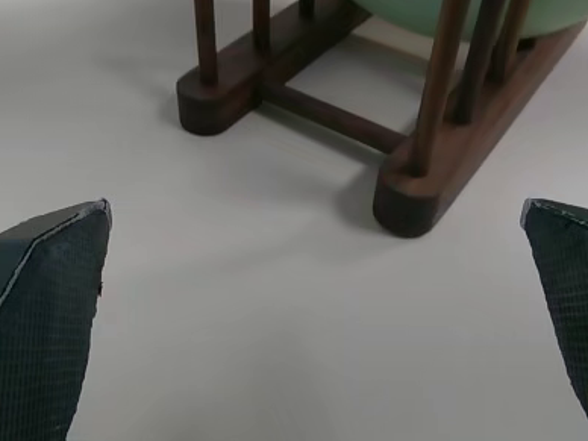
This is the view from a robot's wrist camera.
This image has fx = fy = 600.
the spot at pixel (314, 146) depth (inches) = 9.7
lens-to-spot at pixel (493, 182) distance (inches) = 9.2
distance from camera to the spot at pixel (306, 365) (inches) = 6.7
